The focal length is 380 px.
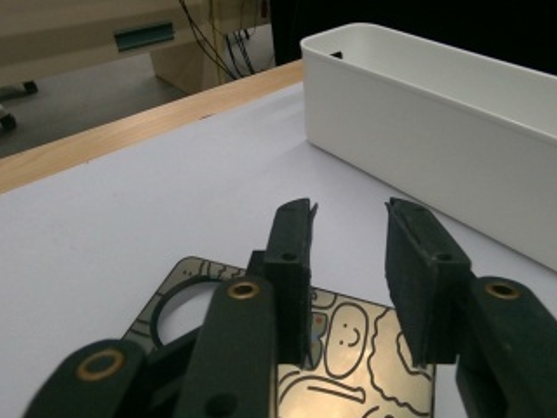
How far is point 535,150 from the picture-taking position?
20.8cm

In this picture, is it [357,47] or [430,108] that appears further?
[357,47]

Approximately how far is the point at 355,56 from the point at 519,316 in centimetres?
35.3

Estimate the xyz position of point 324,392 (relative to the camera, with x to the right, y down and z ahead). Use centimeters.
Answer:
(2.3, 8.9, 18.1)

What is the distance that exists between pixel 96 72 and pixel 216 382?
2.33 meters

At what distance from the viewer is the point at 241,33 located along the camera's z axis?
1656 mm

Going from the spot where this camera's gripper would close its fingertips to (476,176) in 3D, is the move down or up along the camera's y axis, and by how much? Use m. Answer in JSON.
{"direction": "up", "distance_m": 0.029}

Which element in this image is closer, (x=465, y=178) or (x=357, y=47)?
(x=465, y=178)

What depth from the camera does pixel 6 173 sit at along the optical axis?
0.38 meters

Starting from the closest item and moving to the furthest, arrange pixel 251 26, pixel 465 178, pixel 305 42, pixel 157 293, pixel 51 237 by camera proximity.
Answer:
pixel 157 293 → pixel 465 178 → pixel 51 237 → pixel 305 42 → pixel 251 26

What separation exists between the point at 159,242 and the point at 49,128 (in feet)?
5.35

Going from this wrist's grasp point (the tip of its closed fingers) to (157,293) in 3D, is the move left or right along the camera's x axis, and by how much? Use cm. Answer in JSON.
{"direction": "left", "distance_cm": 9.0}

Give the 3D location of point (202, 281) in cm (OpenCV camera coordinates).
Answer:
(-4.6, 4.4, 23.6)

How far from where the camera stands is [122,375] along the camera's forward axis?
0.06 metres

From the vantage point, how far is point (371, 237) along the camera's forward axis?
0.27 m

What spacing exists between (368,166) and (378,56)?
0.12 m

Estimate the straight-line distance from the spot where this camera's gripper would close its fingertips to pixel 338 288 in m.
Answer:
0.14

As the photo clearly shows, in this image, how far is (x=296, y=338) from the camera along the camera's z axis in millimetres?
81

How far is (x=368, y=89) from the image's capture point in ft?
0.91

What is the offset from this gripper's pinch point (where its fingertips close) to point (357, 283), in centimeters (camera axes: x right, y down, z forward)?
(3.3, 4.1, 13.1)

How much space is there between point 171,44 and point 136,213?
1.33 metres

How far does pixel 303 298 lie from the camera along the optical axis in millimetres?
79

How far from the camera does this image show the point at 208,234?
0.28 meters

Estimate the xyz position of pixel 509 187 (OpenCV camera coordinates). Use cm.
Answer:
(14.9, -1.4, 23.2)

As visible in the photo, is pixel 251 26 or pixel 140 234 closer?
pixel 140 234

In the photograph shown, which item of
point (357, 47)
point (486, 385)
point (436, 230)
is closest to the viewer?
point (486, 385)

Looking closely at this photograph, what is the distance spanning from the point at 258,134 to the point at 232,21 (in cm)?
133.7
